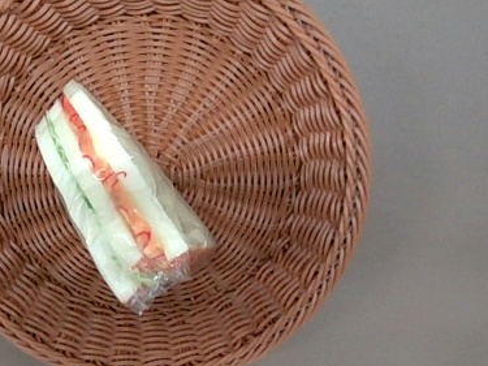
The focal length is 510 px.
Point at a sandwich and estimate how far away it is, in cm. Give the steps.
Position in the image: (121, 196)
Opposite edges: (72, 221), (152, 161)
Apparent size = √((152 - 72)² + (221 - 161)²) = 100 px
Physical size ≈ 5.8 cm
Depth = focal length × physical size / apparent size = 510 × 5.8 / 100 = 29.6 cm
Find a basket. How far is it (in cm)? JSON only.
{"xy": [284, 112], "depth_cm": 35.4}
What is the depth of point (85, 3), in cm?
31.7
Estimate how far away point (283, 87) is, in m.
0.345
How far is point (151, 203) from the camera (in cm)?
27.3
